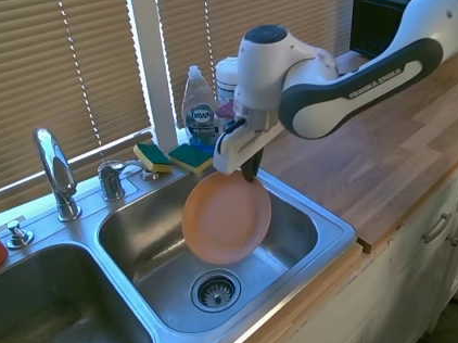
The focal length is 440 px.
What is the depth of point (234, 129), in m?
0.773
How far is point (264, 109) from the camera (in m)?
0.764
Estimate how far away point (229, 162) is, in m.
0.782
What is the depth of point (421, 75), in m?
0.638
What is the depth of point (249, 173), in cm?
89.8
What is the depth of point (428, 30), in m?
0.627
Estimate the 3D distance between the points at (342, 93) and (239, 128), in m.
0.225
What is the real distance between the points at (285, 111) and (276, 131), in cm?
23.1
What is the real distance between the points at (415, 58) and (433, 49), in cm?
3.1
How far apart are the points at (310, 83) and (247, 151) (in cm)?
21.9
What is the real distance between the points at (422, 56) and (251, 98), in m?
0.289
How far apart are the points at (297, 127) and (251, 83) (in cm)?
12.1
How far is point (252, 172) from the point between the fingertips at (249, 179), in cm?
3.7
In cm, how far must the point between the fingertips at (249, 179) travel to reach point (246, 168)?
5.0
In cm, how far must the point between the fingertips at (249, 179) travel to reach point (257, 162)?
5.3
